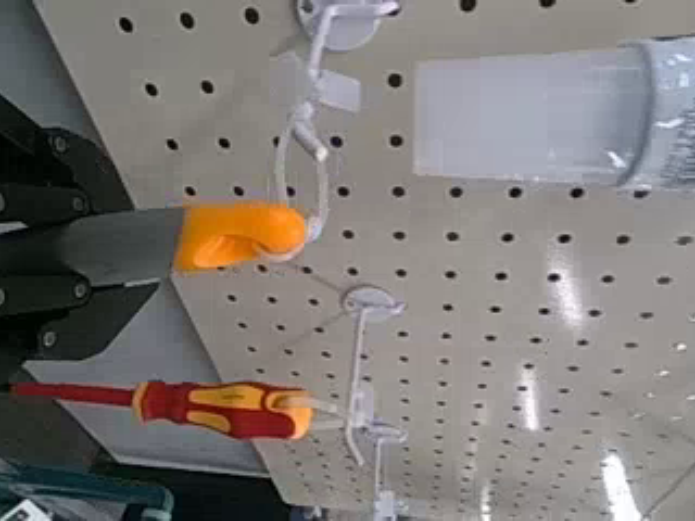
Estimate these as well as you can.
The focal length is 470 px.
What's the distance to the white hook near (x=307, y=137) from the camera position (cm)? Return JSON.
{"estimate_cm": 11.8}
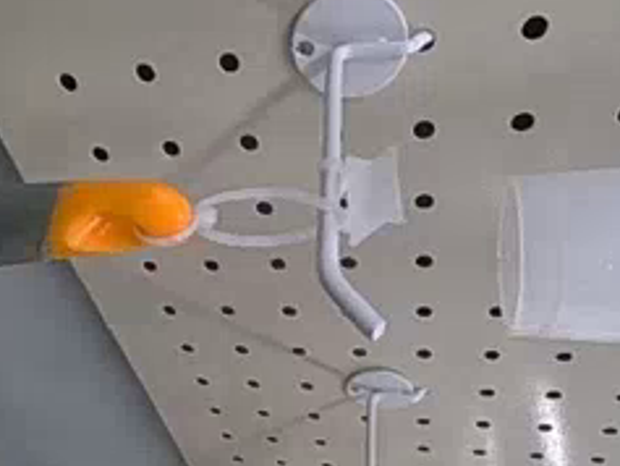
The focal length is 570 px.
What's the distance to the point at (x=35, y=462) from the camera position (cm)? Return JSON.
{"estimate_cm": 48.5}
